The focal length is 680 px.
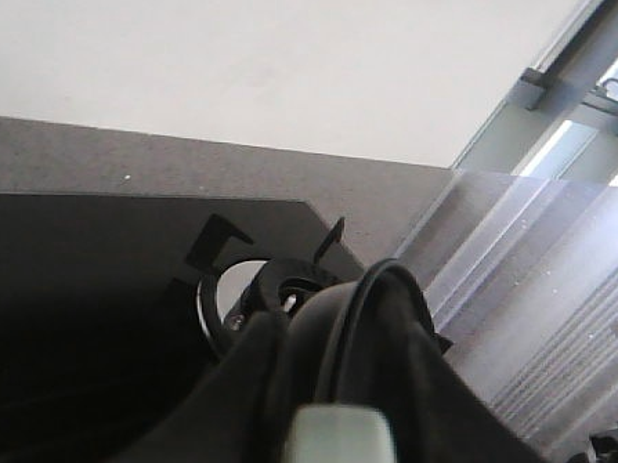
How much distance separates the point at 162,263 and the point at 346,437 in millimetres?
467

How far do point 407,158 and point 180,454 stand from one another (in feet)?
3.26

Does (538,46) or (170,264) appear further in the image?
(538,46)

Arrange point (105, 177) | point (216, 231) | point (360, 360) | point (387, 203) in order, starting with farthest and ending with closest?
point (387, 203), point (105, 177), point (216, 231), point (360, 360)

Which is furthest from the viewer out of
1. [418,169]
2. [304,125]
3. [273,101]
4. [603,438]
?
[418,169]

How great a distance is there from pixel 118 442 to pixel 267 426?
0.33 meters

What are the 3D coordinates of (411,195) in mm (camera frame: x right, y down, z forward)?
(147, -52, 964)

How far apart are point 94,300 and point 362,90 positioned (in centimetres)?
48.8

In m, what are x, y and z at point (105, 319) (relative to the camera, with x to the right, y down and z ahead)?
(-0.134, 0.058, 0.458)

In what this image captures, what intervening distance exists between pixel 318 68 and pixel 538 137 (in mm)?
1410

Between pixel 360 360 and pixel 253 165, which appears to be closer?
pixel 360 360

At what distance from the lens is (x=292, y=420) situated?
0.09m

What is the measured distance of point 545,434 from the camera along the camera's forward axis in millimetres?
651

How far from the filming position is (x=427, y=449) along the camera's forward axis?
0.265 feet

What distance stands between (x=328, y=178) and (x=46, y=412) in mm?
524

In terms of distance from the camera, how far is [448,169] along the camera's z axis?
1.15m

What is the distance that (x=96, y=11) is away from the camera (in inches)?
21.84

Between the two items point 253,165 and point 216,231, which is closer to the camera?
point 216,231

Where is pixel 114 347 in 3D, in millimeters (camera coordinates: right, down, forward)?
(-123, 74, 442)

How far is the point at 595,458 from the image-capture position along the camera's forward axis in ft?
1.06

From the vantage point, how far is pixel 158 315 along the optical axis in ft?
1.60

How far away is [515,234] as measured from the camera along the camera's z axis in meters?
1.07

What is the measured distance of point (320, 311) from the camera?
14.5cm
